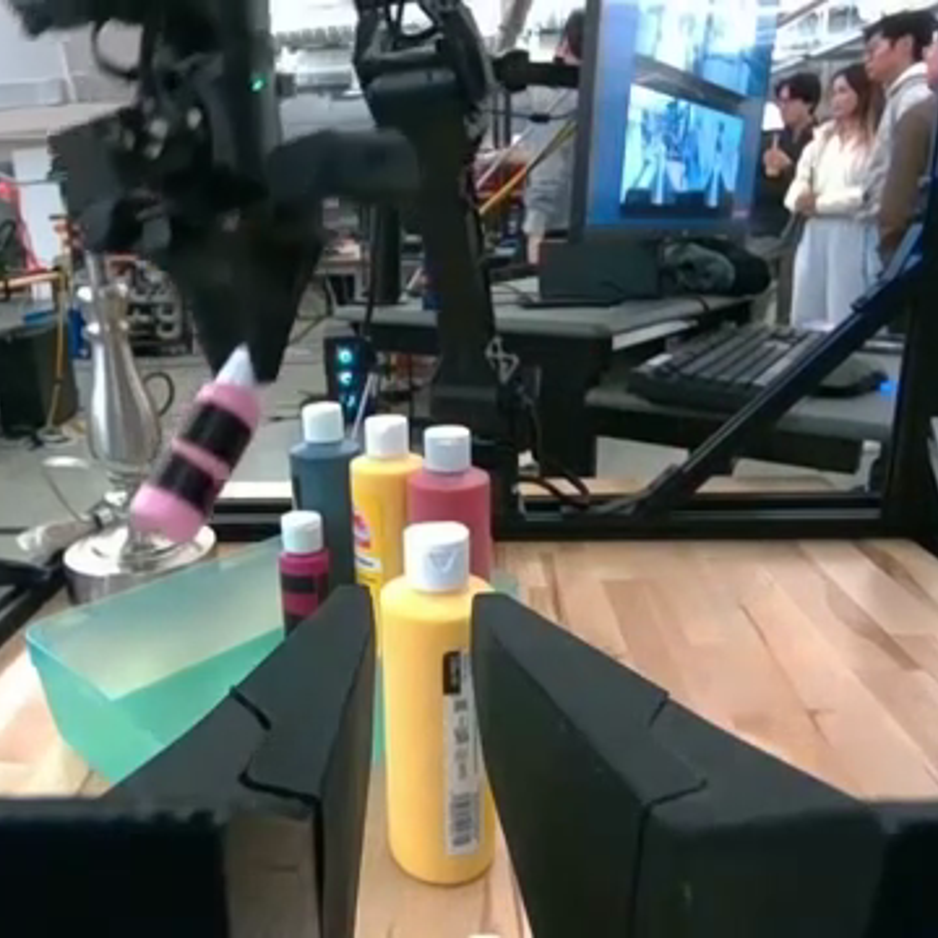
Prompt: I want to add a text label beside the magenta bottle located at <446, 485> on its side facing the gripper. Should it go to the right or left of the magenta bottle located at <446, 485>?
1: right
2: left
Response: 2

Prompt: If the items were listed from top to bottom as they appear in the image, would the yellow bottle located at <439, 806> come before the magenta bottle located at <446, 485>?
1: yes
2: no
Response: 2

